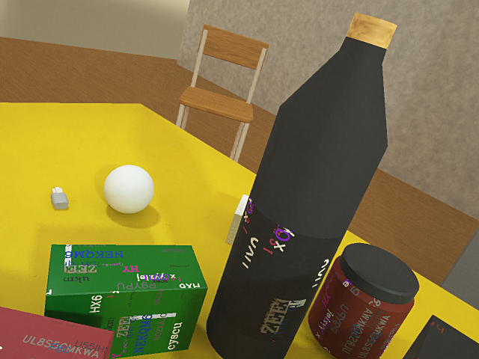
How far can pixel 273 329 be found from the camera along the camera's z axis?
12.53 inches

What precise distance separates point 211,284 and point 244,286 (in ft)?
0.418

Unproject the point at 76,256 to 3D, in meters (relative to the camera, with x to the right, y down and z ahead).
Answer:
(-0.133, 0.063, 0.298)

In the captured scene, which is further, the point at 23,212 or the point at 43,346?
the point at 23,212

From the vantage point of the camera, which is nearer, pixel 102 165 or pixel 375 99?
pixel 375 99

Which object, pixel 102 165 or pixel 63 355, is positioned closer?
pixel 63 355

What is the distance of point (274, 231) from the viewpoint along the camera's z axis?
283 millimetres

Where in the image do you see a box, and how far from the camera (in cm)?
[128,294], 28.2 cm

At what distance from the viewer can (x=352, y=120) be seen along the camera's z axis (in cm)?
24.7

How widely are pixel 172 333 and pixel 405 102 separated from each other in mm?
3541

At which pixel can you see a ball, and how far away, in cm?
[129, 189], 47.0 cm

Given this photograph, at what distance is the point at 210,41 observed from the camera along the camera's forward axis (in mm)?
2275

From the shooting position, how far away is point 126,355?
315 mm

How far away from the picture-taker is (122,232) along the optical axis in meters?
0.468

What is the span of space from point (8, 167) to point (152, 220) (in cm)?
22.3

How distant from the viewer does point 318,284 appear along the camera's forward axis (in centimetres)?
31.6

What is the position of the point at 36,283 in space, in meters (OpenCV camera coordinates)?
(-0.200, 0.102, 0.360)

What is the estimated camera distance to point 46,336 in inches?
9.20

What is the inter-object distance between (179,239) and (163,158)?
0.846ft
